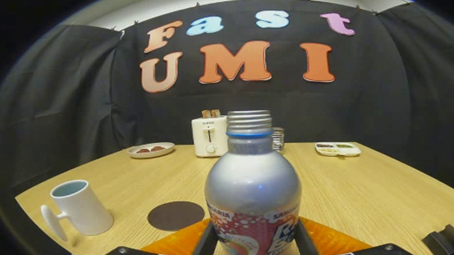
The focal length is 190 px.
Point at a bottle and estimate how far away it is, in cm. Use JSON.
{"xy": [253, 200], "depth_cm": 10.1}
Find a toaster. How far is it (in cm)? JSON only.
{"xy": [209, 136], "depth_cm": 66.0}
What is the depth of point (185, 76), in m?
0.929
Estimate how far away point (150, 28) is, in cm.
87.4
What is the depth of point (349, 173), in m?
0.440
